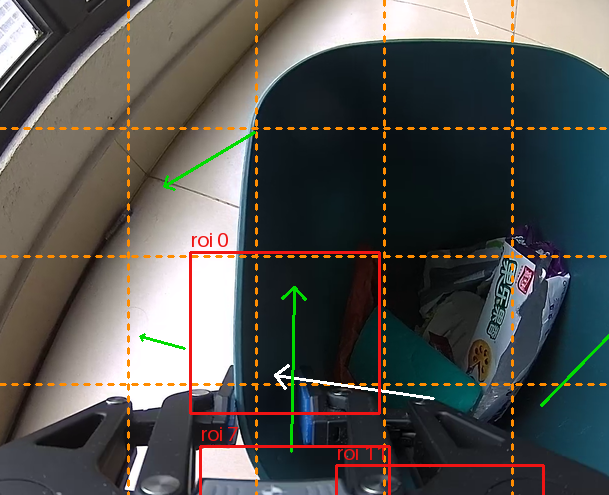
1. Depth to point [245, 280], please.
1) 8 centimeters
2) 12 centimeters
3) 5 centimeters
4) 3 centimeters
2) 12 centimeters
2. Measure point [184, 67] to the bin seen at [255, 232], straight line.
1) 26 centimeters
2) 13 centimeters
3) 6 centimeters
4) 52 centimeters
4) 52 centimeters
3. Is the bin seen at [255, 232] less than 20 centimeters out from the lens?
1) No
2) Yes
2) Yes
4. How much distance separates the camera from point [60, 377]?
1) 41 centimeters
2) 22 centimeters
1) 41 centimeters
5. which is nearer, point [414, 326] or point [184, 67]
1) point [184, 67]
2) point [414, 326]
2) point [414, 326]
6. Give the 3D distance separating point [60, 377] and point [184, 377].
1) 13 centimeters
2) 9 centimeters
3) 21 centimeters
3) 21 centimeters
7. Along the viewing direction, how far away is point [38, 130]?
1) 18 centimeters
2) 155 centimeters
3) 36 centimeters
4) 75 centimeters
3) 36 centimeters
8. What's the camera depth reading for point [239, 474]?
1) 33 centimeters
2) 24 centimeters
1) 33 centimeters
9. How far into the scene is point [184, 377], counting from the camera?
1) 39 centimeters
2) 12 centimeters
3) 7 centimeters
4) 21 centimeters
1) 39 centimeters
